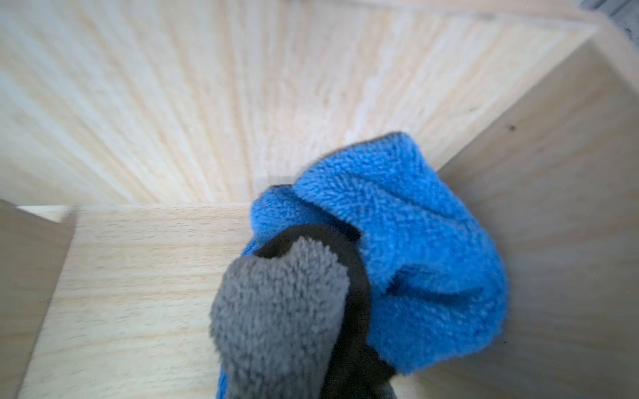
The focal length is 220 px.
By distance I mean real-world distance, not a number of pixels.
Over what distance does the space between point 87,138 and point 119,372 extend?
0.102 meters

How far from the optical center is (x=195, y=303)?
11.7cm

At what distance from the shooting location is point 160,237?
12.6 cm

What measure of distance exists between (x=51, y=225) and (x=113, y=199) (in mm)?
45

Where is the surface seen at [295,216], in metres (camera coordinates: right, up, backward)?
(-0.006, -0.006, -0.079)

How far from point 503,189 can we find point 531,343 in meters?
0.041

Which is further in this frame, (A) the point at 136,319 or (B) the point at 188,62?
(A) the point at 136,319

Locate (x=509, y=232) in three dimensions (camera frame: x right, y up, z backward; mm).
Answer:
(60, -10, -68)

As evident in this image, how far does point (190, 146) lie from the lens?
0.072m

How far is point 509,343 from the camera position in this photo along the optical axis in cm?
6.9

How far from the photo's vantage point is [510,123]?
65mm

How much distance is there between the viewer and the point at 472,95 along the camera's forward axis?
0.061 m

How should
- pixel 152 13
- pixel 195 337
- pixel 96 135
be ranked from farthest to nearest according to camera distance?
1. pixel 195 337
2. pixel 96 135
3. pixel 152 13

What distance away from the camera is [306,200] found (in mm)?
80

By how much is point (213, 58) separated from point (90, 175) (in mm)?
72

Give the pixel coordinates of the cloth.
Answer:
(398,248)

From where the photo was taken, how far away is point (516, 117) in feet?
0.209

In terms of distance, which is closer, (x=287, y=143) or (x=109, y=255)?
(x=287, y=143)
